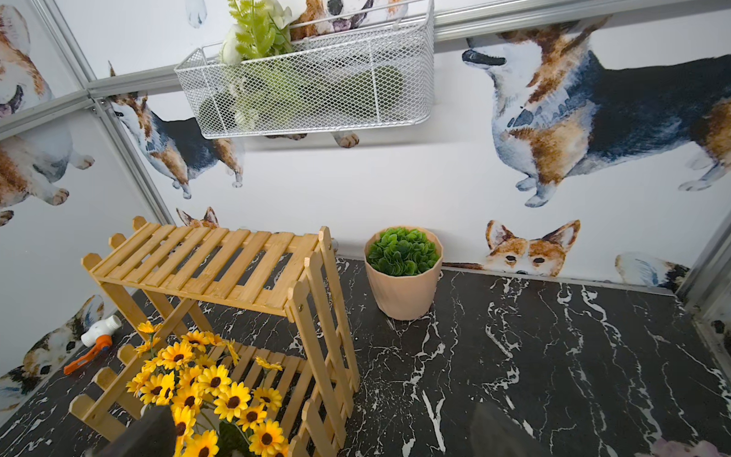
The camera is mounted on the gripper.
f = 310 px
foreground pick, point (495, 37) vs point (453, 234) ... point (495, 37)
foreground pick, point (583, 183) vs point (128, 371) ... point (128, 371)
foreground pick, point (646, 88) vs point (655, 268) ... point (646, 88)
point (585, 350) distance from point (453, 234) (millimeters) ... 274
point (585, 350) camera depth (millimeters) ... 512
